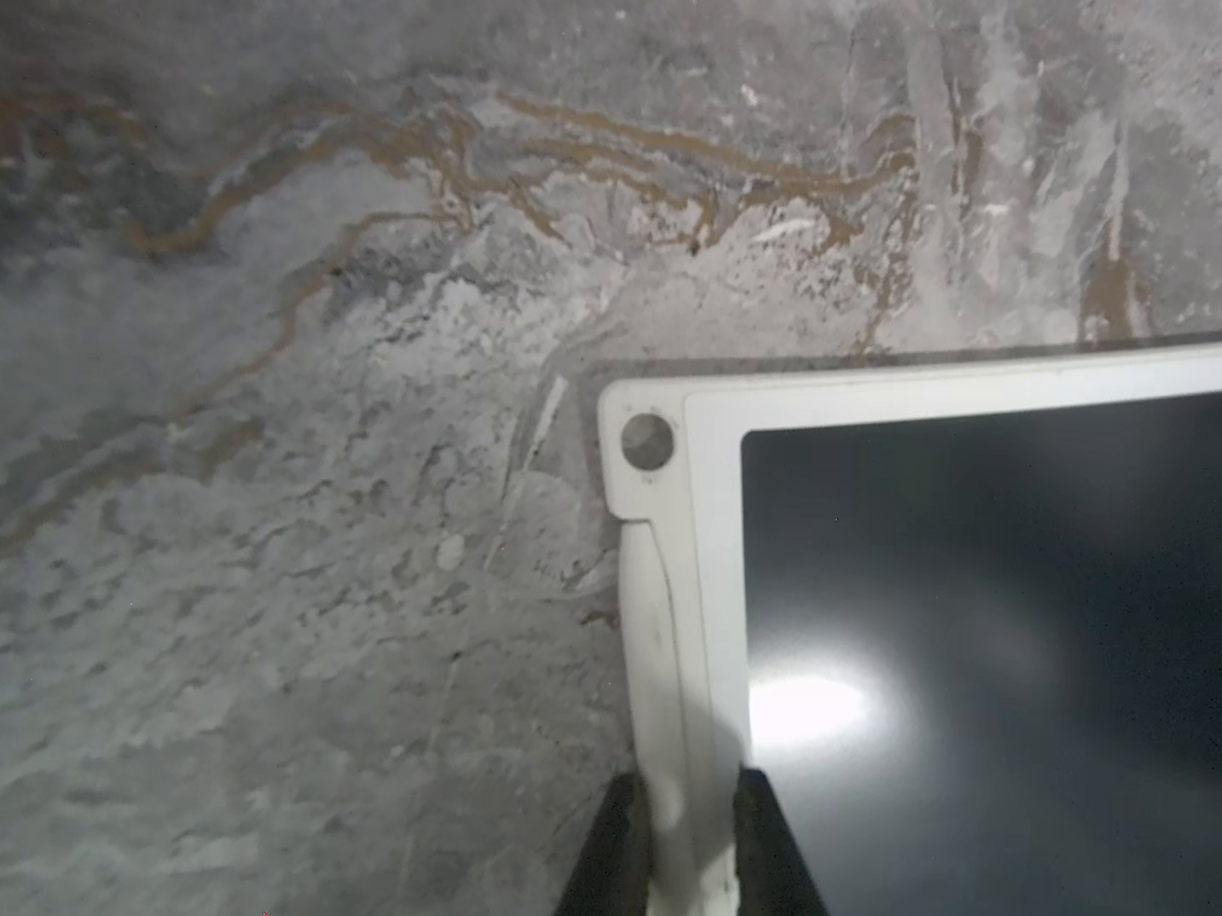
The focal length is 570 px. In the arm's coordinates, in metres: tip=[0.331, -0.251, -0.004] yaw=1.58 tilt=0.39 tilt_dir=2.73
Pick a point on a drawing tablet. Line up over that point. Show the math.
Drawing tablet: pixel (1125, 619)
Where the gripper would land: (696, 815)
Gap right in the image ~ 0.075 m
Gap up in the image ~ 0.028 m
Image right, in the arm's axes = (cos(yaw), sin(yaw)) = (cos(1.58), sin(1.58)) = (-0.009, 1.000)
Image up, in the arm's axes = (-sin(yaw), cos(yaw)) = (-1.000, -0.009)
Move = gap right * image right + gap up * image up = 0.075 * (-0.009, 1.000) + 0.028 * (-1.000, -0.009) = (-0.029, 0.075) m
Goal = tip + move = (0.331, -0.251) + (-0.029, 0.075) = (0.302, -0.176) m
Length of the move = sqrt((-0.029)**2 + 0.075**2) = 0.080 m
Already lined up (within 0.02 m)? 0.080 >= 0.02, so no
